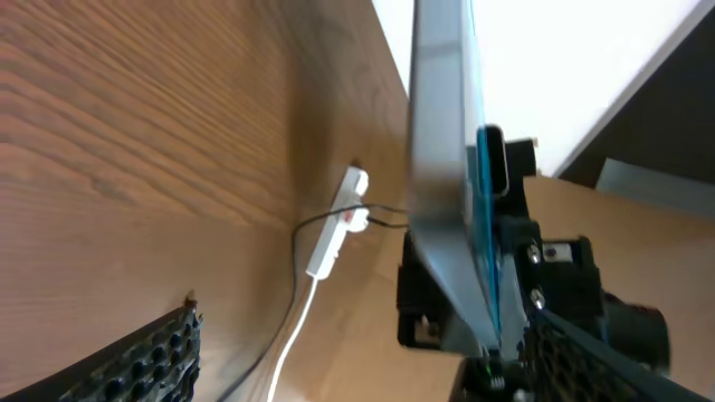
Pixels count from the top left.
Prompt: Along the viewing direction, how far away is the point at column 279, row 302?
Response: 59.5 centimetres.

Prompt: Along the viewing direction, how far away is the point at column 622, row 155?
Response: 82.7 centimetres.

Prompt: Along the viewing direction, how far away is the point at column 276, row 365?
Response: 67.9 centimetres.

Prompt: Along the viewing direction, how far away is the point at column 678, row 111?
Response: 57.7 centimetres.

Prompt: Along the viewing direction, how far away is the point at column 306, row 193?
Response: 54.3 centimetres.

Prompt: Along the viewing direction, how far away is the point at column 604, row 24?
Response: 39.9 centimetres.

